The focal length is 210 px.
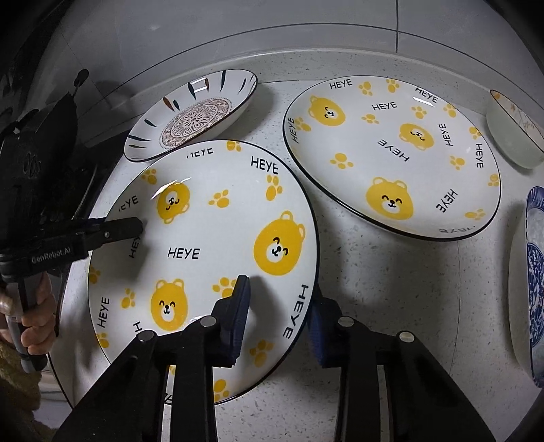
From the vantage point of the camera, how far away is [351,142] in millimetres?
165

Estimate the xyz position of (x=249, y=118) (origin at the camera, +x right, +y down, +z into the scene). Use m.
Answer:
(-0.030, -0.123, 0.215)

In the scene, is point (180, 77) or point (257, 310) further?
point (180, 77)

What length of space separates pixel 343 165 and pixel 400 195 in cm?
4.9

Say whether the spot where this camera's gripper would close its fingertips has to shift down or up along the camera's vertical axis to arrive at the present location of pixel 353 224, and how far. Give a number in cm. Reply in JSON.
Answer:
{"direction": "up", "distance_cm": 3.8}

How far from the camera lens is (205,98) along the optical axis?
25.6 centimetres

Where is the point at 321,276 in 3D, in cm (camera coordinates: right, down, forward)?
(2.9, 3.1, 12.7)

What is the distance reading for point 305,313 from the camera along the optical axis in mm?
92

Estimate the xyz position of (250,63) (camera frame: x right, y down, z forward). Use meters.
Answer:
(-0.036, -0.229, 0.228)

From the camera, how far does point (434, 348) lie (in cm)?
9.0

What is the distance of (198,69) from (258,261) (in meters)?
0.309

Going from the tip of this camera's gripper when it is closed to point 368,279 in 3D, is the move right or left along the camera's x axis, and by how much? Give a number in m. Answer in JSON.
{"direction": "right", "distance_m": 0.058}

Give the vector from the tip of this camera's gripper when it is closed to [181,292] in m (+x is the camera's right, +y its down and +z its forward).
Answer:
(-0.066, 0.009, 0.000)

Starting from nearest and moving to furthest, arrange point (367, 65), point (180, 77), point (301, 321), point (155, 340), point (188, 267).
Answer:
point (155, 340)
point (301, 321)
point (188, 267)
point (367, 65)
point (180, 77)

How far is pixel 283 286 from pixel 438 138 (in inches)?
8.18

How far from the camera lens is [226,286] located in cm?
12.6

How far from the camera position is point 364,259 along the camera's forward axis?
12.8cm

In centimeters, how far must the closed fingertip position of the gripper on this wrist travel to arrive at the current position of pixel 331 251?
4.1

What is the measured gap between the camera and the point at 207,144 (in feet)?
0.505

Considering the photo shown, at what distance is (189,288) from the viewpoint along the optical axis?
0.427 feet

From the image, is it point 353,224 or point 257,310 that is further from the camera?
point 353,224

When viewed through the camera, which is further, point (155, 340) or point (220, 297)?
point (220, 297)

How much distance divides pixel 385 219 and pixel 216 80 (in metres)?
0.293

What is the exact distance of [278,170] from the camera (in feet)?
0.424

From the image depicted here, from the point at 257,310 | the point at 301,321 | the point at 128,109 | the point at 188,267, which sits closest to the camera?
the point at 301,321

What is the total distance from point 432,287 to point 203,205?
0.580ft

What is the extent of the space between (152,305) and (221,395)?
0.086m
